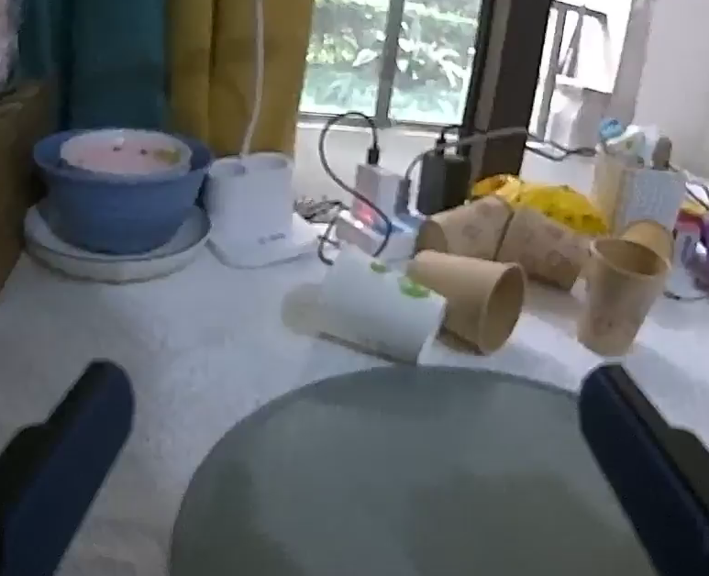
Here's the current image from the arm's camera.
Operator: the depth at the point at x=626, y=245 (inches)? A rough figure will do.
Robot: around 18 inches
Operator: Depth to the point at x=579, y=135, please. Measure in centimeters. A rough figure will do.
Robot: around 222 centimeters
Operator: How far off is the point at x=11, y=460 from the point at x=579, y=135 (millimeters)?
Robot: around 2468 millimeters
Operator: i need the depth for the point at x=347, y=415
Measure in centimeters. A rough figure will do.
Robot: around 35 centimeters
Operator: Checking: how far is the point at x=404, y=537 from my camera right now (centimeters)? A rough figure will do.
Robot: around 27 centimeters
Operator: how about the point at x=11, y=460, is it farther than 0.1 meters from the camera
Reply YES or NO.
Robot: NO
